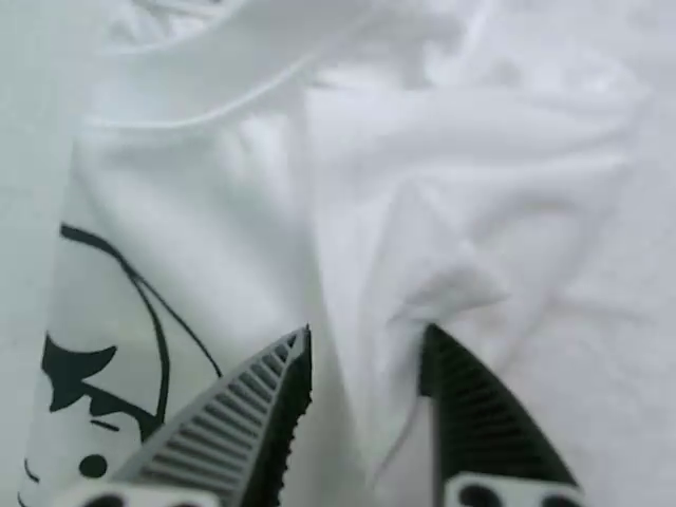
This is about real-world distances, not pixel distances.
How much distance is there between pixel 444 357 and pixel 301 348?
0.127 feet

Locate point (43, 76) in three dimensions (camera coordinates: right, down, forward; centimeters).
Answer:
(-8.9, -5.3, 14.4)

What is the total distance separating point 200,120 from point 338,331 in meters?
0.078

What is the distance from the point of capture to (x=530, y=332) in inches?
5.83

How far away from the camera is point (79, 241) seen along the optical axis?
0.154 meters

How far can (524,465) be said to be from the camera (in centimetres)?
9.1

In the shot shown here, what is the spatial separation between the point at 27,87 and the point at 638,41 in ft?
0.570

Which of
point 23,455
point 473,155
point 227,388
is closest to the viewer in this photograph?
point 227,388

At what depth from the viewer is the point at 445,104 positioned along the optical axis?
136 mm

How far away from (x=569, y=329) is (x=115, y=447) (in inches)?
6.27

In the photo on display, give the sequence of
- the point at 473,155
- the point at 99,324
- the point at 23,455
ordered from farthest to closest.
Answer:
the point at 23,455
the point at 99,324
the point at 473,155

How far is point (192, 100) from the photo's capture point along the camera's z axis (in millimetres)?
147

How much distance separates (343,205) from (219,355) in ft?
0.208

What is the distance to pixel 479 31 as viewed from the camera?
13.2cm

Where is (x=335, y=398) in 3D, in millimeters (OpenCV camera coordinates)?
(-1, 46, 151)

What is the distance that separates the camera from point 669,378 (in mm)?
141

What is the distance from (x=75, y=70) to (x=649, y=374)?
0.632 feet

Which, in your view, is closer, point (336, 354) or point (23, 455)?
point (336, 354)

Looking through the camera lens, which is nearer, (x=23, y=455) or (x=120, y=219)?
(x=120, y=219)

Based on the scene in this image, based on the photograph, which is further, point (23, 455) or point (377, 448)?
point (23, 455)

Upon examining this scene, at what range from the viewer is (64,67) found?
0.468 ft

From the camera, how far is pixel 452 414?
106 millimetres

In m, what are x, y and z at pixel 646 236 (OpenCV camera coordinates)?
(0.086, -0.005, 0.133)
